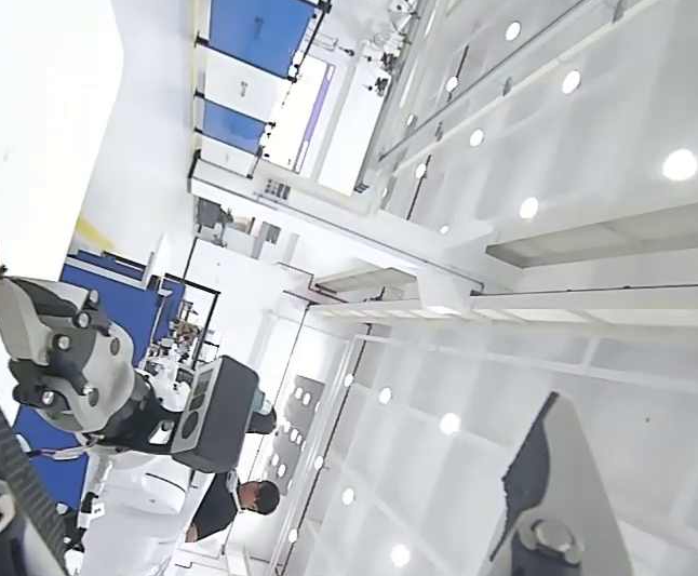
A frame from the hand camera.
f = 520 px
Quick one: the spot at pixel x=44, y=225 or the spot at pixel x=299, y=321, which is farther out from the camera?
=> the spot at pixel x=299, y=321
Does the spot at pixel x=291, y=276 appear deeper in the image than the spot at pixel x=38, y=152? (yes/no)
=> yes
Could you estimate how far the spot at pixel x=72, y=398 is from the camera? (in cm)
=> 29.2 centimetres
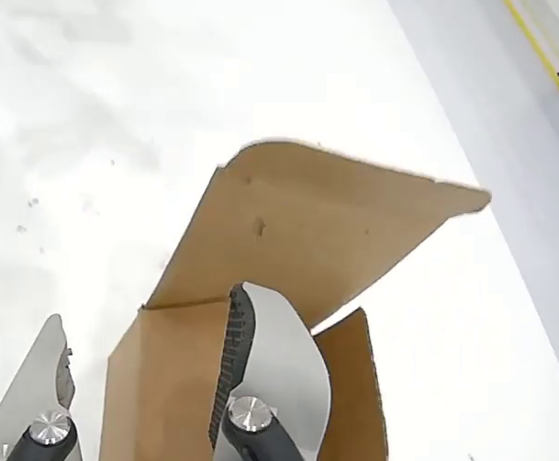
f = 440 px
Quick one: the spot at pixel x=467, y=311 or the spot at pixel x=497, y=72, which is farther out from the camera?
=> the spot at pixel x=497, y=72
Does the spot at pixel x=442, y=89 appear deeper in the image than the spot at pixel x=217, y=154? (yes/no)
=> yes
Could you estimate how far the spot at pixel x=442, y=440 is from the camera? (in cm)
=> 32.4 centimetres
